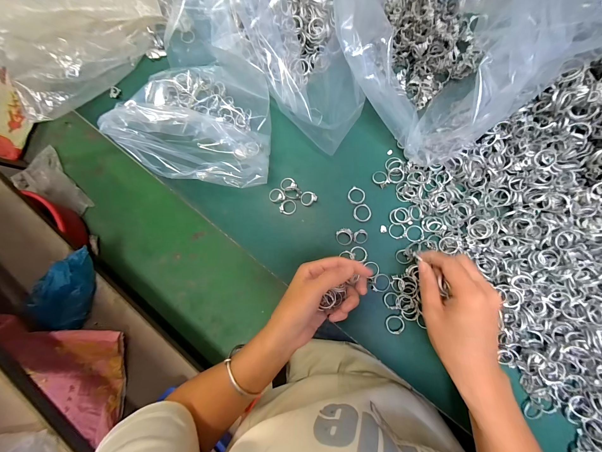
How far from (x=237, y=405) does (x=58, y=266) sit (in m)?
0.84

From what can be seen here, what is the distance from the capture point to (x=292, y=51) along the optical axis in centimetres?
33.4

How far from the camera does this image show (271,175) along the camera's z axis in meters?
0.35

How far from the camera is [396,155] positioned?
1.101 ft

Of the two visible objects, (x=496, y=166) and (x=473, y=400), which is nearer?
(x=473, y=400)

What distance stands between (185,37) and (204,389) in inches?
18.59

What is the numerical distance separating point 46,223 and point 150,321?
1.725ft

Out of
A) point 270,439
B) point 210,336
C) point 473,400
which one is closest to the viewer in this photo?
point 270,439

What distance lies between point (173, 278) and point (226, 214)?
0.90 meters

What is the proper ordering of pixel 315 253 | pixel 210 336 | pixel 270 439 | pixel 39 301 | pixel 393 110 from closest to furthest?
pixel 270 439 → pixel 393 110 → pixel 315 253 → pixel 39 301 → pixel 210 336

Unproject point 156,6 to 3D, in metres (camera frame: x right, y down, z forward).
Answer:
(-0.199, -0.301, 0.350)

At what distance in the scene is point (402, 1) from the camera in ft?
0.95

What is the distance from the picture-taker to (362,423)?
0.21 m

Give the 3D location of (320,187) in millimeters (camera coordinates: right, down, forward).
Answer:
(26, -53, 347)

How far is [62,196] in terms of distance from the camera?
114.6 centimetres

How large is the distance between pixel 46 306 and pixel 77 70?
0.83 metres

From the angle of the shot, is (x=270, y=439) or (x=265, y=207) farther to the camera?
(x=265, y=207)

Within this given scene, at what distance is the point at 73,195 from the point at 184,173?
114.5 cm

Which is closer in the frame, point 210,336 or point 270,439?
point 270,439

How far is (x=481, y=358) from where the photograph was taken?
224 millimetres

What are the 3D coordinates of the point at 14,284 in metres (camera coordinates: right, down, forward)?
(-1.063, 0.218, 0.942)

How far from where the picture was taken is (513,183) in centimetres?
30.6

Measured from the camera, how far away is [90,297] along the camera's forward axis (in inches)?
35.34
